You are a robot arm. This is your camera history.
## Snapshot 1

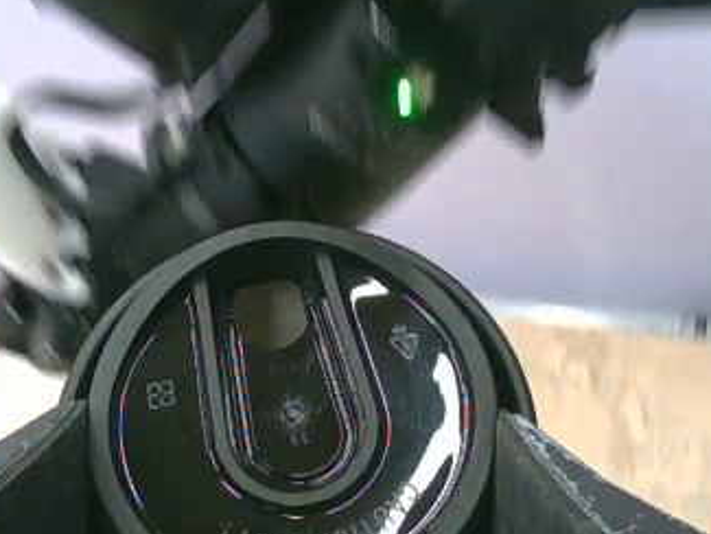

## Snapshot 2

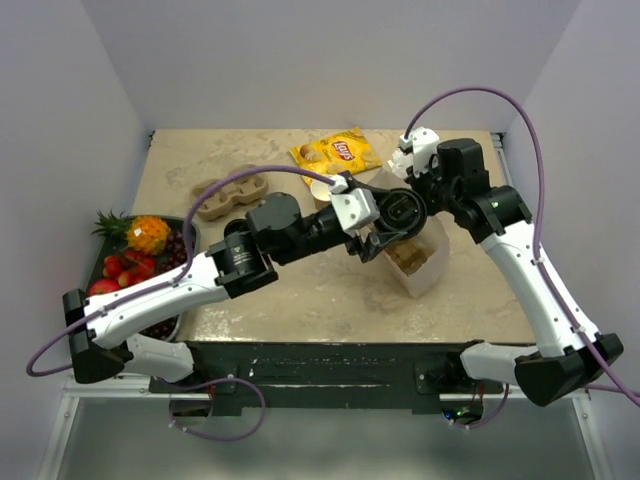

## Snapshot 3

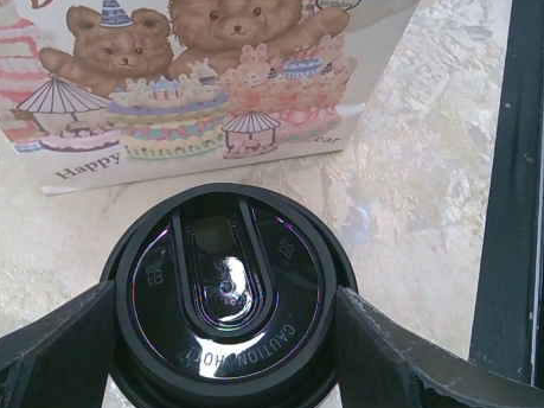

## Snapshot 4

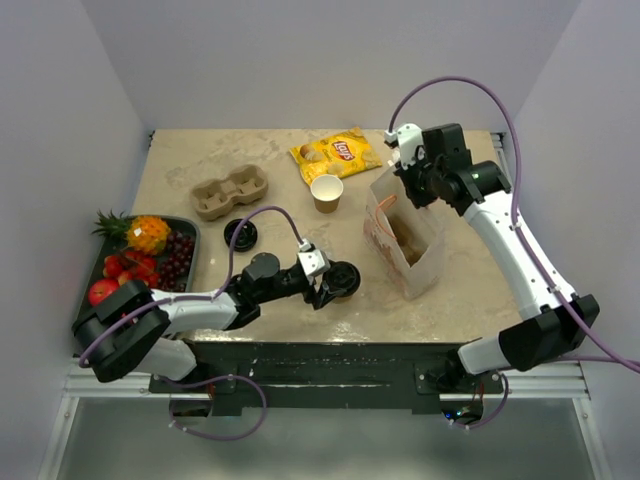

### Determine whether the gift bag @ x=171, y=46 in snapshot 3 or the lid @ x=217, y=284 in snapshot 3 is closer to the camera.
The lid.

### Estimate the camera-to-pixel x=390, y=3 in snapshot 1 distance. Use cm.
About 17.9 centimeters.

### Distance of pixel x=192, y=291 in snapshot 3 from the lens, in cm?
About 14.6 centimeters.

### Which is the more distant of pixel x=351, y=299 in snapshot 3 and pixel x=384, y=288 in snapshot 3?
Pixel x=384, y=288 in snapshot 3.

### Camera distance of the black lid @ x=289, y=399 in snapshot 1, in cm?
About 14.4 centimeters.

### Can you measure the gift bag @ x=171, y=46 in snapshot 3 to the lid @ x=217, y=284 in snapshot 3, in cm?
About 12.0 centimeters.

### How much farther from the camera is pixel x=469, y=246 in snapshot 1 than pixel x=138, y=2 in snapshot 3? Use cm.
58.0 centimeters.

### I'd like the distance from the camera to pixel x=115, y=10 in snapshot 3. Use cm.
About 19.1 centimeters.

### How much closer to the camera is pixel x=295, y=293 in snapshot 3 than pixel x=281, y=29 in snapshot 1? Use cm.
5.2 centimeters.

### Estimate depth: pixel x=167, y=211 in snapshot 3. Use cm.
About 15.5 centimeters.

